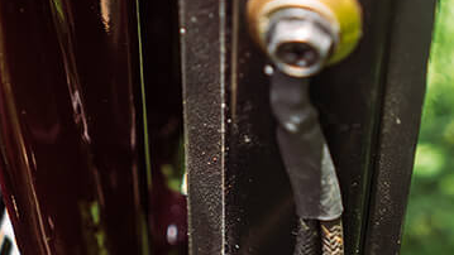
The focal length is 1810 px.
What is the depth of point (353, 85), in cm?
34.0
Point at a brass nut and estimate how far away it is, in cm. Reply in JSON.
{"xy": [304, 18], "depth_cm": 32.0}
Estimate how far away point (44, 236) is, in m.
0.392
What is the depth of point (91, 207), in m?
0.401
